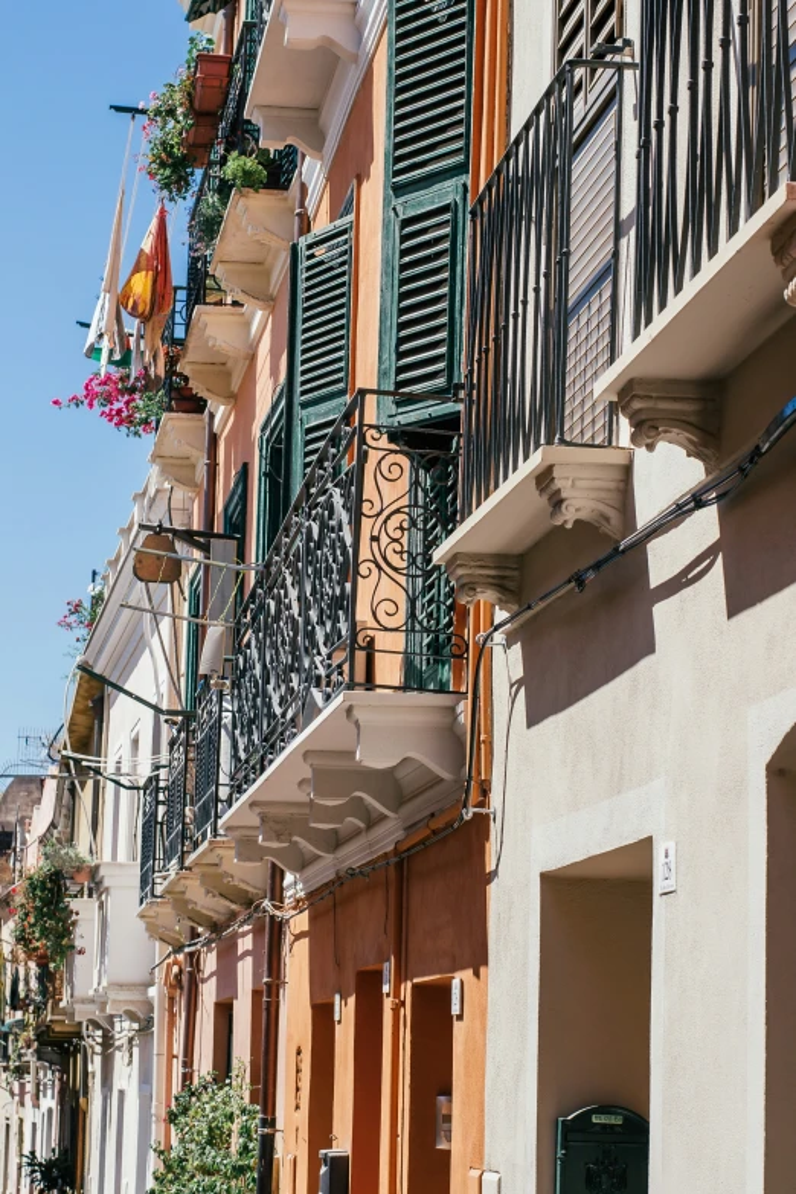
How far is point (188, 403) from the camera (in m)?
19.859
